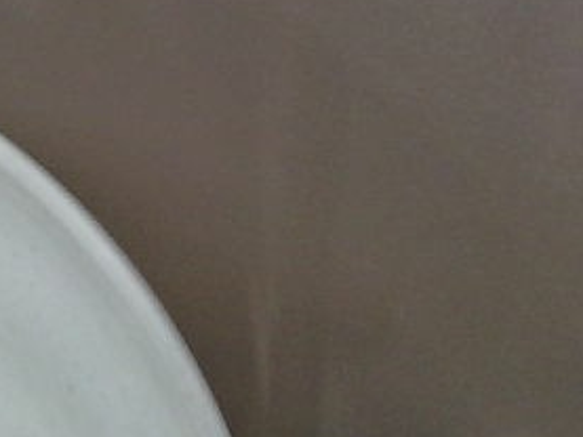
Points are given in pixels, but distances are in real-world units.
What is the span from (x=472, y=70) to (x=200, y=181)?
0.161 feet

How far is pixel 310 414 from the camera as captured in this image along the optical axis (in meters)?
0.175

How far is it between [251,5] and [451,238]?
50 mm

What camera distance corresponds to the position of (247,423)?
0.179 m

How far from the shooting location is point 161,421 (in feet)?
0.549

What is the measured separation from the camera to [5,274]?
16.9 centimetres

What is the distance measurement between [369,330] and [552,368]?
29 millimetres

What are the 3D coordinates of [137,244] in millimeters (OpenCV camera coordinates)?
(-28, 5, 175)

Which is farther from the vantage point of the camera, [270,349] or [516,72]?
[270,349]

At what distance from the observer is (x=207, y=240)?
172mm

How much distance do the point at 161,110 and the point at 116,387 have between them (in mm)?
49

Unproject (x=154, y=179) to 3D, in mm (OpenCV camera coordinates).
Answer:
(-24, -7, 171)

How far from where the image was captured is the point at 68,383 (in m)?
0.173

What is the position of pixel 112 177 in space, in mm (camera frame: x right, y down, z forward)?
(-32, -7, 173)

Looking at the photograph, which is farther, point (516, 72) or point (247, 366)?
point (247, 366)

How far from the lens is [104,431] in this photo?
17.3 centimetres

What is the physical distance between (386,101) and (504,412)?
0.179ft

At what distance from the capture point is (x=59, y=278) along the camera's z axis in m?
0.166

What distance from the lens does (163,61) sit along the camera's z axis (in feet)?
0.541

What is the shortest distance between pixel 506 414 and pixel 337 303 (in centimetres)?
3.2
